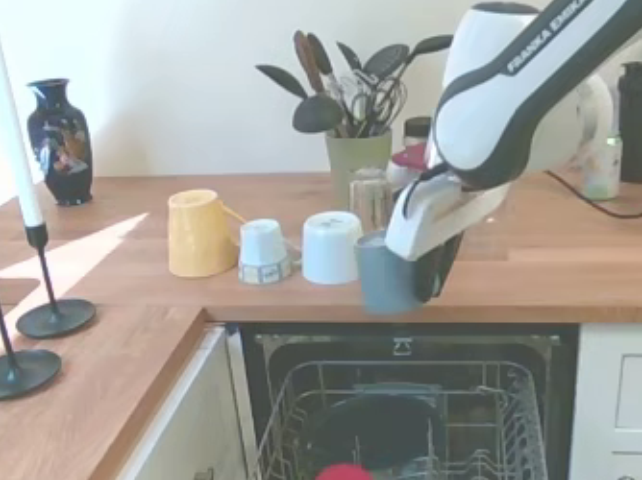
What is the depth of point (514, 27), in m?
0.708
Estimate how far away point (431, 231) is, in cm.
80.5
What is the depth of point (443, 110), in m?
0.663
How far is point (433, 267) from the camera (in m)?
0.883
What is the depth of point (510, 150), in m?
0.630
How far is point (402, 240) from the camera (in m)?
0.793
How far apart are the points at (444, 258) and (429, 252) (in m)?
0.033
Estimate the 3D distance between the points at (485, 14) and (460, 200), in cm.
20.2
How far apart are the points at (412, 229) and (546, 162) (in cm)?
16.1
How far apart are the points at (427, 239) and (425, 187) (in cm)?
6.0
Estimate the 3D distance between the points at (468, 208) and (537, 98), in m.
0.262
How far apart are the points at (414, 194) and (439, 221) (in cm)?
5.8
